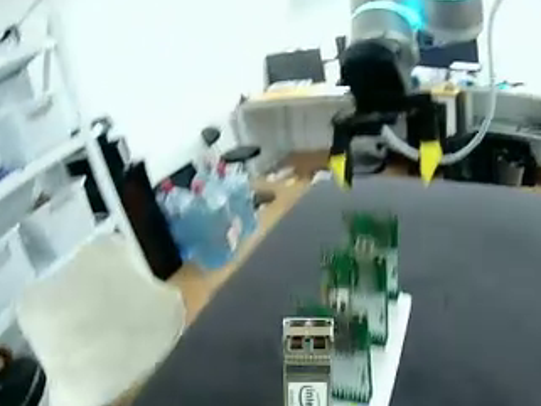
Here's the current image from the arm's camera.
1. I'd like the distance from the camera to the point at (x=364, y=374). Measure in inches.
10.3 inches
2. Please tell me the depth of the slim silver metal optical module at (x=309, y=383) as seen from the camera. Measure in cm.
9.2 centimeters
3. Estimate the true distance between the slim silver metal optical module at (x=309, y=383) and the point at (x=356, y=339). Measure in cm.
17.2 centimeters
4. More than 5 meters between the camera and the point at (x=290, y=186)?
no
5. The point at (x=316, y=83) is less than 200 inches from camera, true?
yes
